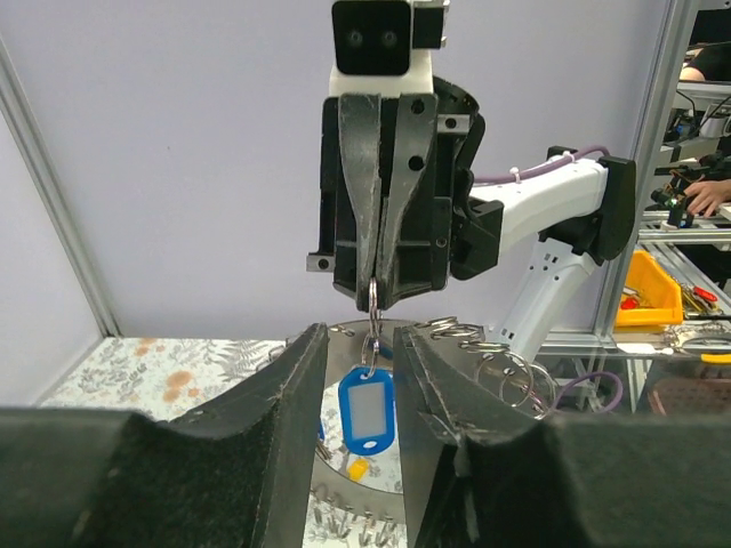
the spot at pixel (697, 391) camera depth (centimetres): 81.1
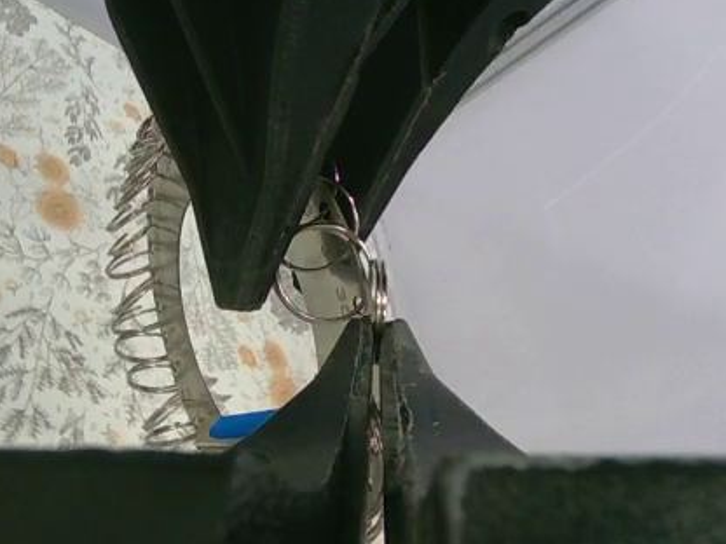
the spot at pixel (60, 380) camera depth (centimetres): 48.1
